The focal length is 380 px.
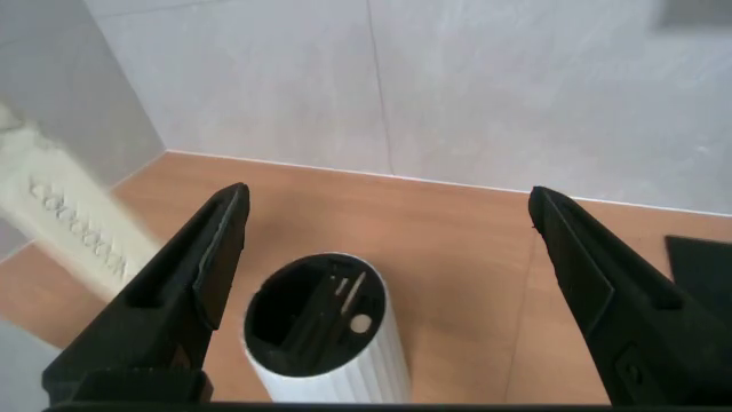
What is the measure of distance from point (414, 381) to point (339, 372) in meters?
0.219

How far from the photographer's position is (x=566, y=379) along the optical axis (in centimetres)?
45.0

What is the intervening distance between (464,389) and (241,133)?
0.835 metres

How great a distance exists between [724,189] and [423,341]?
0.551 meters

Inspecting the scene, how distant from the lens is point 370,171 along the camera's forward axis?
90.1 cm

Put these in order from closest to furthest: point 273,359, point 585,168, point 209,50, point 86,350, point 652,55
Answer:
1. point 86,350
2. point 273,359
3. point 652,55
4. point 585,168
5. point 209,50

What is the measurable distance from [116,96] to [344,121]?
69.7 cm

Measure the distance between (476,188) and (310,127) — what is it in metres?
0.410

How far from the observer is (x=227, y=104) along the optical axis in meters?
0.969

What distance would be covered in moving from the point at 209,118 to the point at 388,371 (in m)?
0.907

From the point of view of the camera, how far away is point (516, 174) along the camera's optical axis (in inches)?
29.02

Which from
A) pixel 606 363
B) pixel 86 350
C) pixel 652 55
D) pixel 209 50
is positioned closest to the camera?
pixel 86 350

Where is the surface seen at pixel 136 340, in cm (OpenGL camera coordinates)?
(-4.1, -2.5, -6.7)

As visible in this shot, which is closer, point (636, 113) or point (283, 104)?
point (636, 113)

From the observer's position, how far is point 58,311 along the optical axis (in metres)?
0.714

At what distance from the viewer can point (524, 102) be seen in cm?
64.1

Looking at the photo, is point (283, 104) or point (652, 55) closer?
point (652, 55)

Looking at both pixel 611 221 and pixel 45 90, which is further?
pixel 45 90

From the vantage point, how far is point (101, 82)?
39.58 inches

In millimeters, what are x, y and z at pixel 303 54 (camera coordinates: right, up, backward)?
(-124, 313, -773)

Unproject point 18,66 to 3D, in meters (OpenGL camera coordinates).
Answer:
(-0.800, 0.320, -0.858)

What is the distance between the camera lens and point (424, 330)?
1.770 ft

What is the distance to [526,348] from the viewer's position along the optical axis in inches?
19.28
